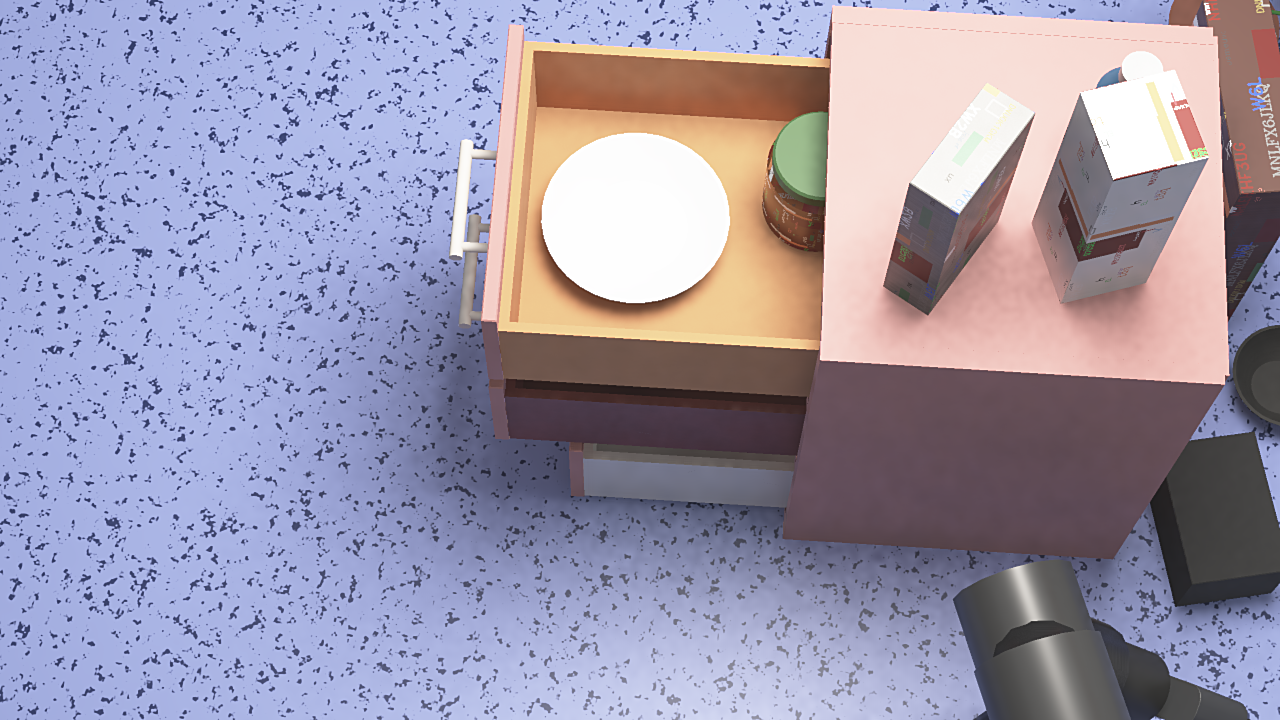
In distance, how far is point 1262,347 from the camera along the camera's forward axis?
7.380 feet

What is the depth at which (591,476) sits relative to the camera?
213.8cm

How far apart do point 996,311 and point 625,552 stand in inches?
20.38

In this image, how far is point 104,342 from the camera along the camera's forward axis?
225.6 cm

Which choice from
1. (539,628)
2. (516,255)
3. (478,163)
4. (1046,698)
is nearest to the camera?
(1046,698)

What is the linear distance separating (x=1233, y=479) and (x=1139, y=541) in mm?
108

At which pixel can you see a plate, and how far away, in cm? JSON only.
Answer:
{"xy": [635, 217], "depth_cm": 197.8}

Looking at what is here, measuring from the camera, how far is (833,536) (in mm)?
2173

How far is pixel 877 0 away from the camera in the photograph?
2.405 metres

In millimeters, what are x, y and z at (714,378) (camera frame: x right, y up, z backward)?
(59, -15, -1902)

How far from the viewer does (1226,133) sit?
2.008 meters

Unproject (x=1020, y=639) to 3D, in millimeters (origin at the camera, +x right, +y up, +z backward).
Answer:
(287, -211, -1802)

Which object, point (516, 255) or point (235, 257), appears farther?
point (235, 257)

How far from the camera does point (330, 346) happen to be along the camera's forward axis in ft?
7.405

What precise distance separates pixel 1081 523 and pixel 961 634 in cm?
15.4

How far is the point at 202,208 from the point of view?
2.310 metres

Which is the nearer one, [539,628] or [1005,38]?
[1005,38]

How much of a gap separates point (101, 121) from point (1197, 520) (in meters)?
1.114
